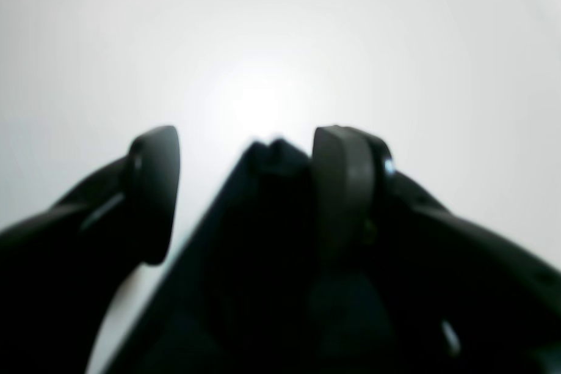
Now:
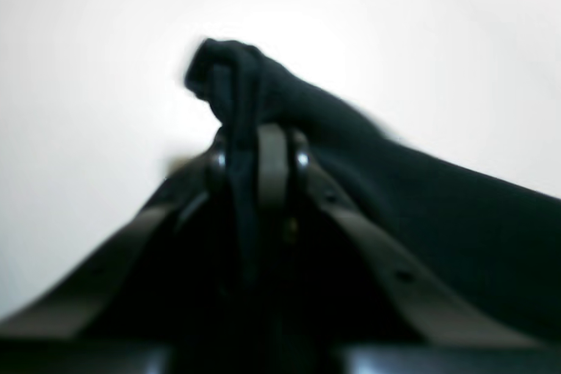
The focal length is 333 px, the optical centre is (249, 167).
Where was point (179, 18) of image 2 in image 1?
[253, 66]
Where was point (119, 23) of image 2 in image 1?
[165, 56]
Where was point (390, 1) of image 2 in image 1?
[519, 101]
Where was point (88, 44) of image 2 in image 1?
[112, 80]
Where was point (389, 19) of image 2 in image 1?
[515, 126]
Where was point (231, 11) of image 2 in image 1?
[324, 72]
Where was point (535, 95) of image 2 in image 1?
out of view
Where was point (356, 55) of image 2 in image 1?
[474, 172]
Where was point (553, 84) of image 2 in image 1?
out of view
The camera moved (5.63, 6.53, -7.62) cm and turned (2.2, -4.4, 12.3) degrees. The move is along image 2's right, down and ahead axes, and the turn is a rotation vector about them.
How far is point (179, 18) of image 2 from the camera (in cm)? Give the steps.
Match in image 1: (253, 66)
Lens distortion: small
Without the rotation = (253, 66) rotated by (-2.2, 4.4, -12.3) degrees = (258, 78)
Parallax in x = 258 - 179 = 79 px
Pixels from centre = 258 - 249 = 9 px
Depth = (focal length * move right - pixels from centre * move ahead) / parallax = (333 * 5.63 - 9 * (-7.62)) / 79 = (1874.79 - (-68.58)) / 79 = 1943.37 / 79 = 24.6 cm
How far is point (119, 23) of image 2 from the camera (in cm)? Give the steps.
Match in image 1: (165, 56)
Lens distortion: small
Without the rotation = (165, 56) rotated by (-2.2, 4.4, -12.3) degrees = (173, 89)
Parallax in y = 89 - 23 = 66 px
Pixels from centre = 89 - 167 = -78 px
Depth = (focal length * move down - pixels from centre * move ahead) / parallax = (333 * 6.53 - (-78) * (-7.62)) / 66 = (2174.49 - 594.36) / 66 = 1580.13 / 66 = 23.9 cm
